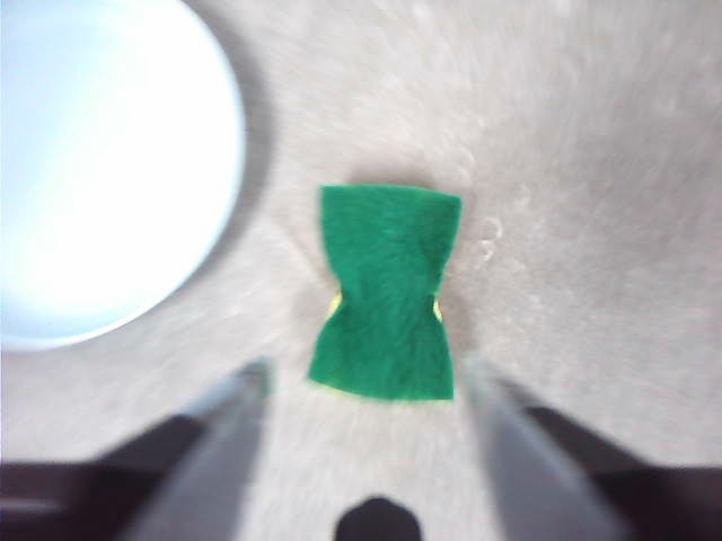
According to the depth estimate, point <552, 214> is 26.2 centimeters from the camera.
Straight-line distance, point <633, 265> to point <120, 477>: 25.4 centimeters.
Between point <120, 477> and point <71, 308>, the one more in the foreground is point <120, 477>.
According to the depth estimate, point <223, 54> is 28.1 centimeters from the camera.
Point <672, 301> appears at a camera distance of 25.4 centimeters.
